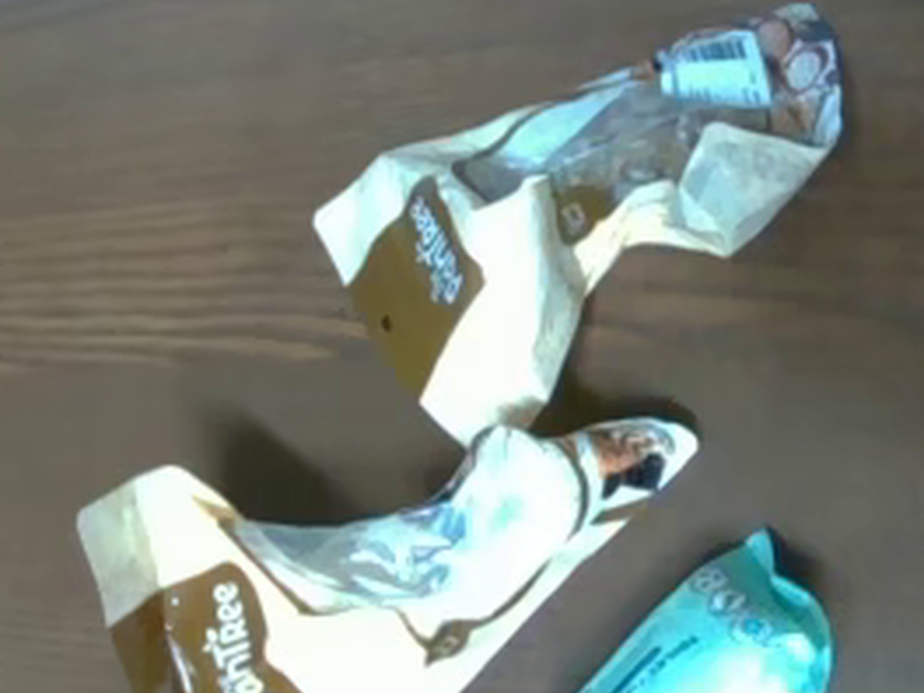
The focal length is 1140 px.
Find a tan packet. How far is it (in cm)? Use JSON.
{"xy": [477, 232], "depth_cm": 41.7}
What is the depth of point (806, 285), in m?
0.432
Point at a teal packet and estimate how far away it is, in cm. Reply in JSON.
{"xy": [719, 670], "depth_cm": 35.1}
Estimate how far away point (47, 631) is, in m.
0.486
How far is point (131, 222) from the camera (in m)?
0.541
